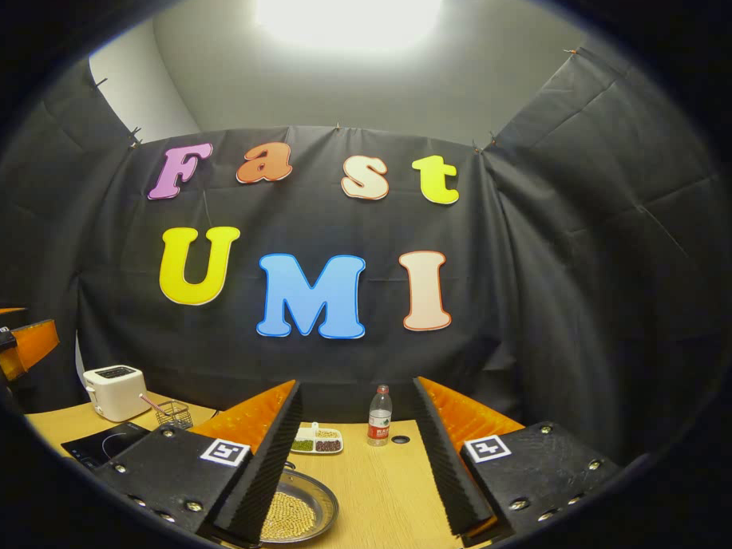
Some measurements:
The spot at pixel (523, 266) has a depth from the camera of 0.738 meters.
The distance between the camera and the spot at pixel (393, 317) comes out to 0.821 meters.
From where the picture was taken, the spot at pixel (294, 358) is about 0.750 meters away.
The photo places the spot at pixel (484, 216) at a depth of 0.926 meters.
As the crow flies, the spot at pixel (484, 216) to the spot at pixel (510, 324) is 0.482 meters.
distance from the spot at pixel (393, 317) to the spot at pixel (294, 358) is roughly 0.355 meters
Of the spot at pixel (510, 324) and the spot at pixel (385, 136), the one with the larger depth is the spot at pixel (385, 136).
